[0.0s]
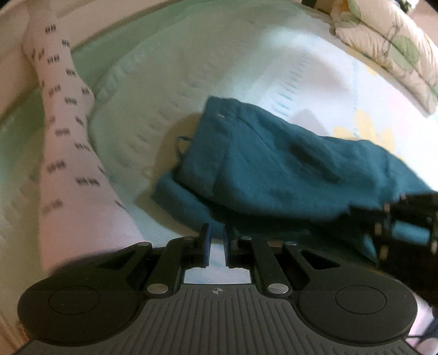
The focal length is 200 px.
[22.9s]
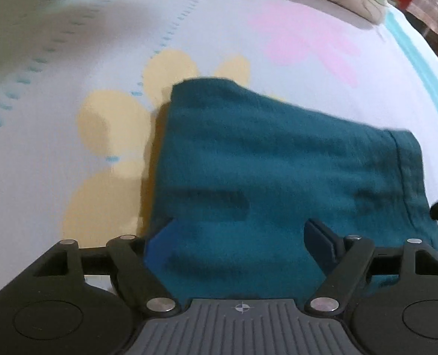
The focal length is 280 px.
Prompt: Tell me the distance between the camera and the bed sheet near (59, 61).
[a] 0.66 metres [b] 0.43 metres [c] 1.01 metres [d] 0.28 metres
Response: d

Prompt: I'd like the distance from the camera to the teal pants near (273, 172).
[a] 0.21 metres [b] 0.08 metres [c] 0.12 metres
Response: a

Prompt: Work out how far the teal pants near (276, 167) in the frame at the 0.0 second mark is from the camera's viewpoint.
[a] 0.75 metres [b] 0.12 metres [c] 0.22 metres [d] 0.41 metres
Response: c

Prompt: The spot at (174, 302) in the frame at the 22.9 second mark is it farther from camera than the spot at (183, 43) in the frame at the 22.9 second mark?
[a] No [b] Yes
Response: a

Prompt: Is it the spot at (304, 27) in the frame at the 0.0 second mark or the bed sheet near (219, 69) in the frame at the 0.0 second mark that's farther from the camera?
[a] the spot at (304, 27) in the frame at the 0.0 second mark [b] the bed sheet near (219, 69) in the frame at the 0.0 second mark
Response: a

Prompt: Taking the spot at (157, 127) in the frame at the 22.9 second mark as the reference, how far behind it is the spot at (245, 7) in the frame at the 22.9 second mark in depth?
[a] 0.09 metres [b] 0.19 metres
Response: b

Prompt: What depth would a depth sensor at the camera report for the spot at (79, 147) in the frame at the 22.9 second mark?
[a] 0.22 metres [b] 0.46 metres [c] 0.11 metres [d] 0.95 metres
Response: a

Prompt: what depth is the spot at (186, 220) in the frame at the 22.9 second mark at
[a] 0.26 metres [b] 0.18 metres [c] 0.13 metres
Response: b

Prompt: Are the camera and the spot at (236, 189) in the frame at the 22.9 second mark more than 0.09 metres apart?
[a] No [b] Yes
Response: b

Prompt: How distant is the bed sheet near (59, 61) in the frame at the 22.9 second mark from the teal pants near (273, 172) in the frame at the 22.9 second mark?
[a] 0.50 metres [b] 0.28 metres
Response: b

